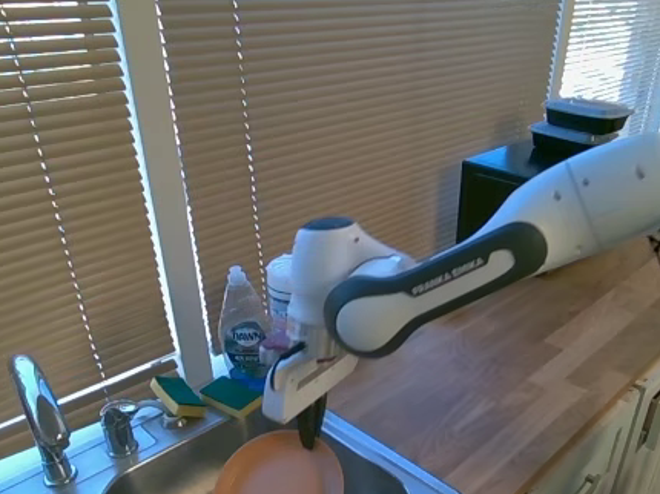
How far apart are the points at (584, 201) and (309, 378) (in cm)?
40.9
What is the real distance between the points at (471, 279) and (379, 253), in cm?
15.2
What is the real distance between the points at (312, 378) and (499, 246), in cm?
32.3
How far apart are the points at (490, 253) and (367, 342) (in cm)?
16.7
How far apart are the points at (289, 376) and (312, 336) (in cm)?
6.3
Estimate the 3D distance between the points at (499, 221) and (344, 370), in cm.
35.8
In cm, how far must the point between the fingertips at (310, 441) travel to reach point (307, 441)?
1.0
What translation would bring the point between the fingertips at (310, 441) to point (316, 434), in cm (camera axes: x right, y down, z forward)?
1.0, -1.1, -1.2
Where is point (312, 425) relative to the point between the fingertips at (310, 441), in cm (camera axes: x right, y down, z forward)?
0.4, -2.9, -3.3
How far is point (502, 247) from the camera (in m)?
0.650
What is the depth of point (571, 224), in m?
0.655
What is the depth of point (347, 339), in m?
0.710
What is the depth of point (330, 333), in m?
0.815
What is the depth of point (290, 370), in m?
0.792
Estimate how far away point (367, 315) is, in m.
0.687
